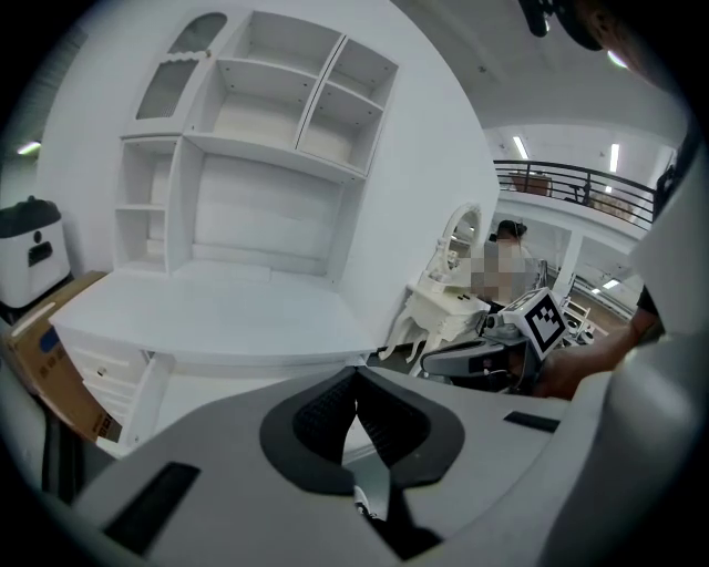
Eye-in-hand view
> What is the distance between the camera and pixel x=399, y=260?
Approximately 117.1 cm
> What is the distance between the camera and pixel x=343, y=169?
Approximately 55.5 cm
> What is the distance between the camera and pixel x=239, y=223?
Approximately 67.7 cm
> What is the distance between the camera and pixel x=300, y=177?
Approximately 70.5 cm
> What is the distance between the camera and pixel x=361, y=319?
Approximately 125.3 cm
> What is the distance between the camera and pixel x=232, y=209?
Approximately 63.9 cm
